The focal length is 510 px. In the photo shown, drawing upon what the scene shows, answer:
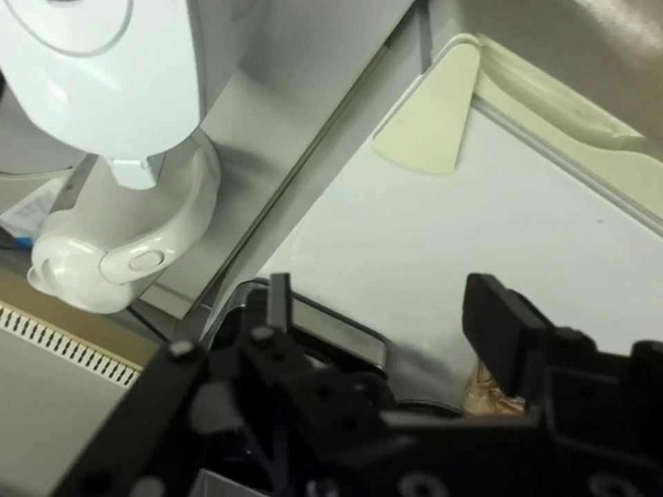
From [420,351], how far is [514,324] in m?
0.526

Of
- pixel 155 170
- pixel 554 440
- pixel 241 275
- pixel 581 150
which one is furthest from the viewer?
pixel 241 275

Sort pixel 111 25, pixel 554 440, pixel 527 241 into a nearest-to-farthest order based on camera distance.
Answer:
pixel 554 440, pixel 111 25, pixel 527 241

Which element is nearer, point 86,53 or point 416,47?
point 86,53

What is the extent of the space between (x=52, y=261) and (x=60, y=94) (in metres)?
0.215

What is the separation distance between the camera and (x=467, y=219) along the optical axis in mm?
531

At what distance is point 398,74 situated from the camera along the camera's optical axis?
496 millimetres

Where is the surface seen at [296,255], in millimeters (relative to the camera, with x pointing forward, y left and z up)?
(568, 40, -8)

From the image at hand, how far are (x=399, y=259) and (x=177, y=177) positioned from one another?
0.866ft

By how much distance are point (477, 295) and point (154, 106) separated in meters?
0.254

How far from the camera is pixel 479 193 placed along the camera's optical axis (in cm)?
50.9

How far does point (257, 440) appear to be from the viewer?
0.118 m

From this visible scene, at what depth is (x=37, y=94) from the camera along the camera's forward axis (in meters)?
0.335

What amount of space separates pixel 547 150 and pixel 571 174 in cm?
3.5

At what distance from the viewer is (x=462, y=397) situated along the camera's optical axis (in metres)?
0.702

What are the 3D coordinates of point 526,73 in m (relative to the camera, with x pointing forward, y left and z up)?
(0.447, -0.165, 0.149)

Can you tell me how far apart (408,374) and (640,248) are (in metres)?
0.305

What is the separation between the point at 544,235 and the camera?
1.745ft

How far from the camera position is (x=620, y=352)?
0.628 meters

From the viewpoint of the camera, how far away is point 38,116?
34.8 cm

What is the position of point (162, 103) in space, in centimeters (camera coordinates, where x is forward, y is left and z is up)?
(32.6, 11.1, 9.5)

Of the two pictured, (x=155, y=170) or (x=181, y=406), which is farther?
(x=155, y=170)

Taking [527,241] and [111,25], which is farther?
[527,241]
